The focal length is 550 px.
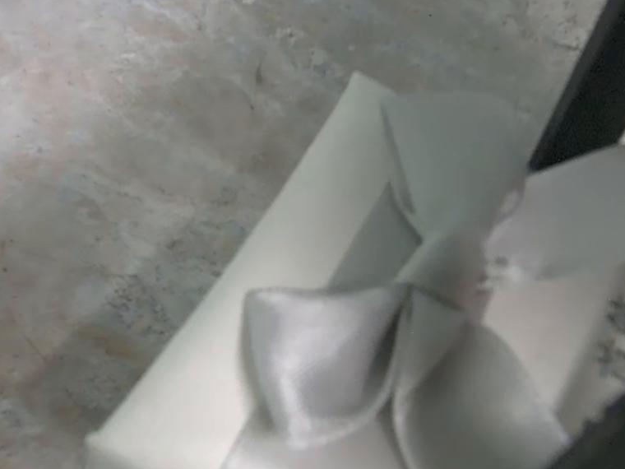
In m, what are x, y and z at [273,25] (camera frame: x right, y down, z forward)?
(-0.011, -0.050, 0.151)

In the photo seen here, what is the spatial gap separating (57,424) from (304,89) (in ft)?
0.307

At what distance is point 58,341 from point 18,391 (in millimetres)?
12

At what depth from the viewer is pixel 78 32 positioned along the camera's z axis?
0.142 meters

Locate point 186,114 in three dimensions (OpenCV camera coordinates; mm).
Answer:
(-31, -26, 138)

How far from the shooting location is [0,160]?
0.127m

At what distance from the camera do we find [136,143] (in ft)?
0.435

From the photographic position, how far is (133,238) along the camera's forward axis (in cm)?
12.3

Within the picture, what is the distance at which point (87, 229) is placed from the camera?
0.403 feet

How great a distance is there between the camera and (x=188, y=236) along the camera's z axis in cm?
12.5

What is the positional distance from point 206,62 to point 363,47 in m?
0.041

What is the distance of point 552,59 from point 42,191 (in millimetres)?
134

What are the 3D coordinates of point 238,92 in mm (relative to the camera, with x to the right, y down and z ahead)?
(-19, -32, 142)

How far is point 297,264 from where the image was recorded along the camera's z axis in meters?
0.094

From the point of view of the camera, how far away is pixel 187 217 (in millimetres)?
127

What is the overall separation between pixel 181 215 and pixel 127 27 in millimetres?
51

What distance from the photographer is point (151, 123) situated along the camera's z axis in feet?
0.444
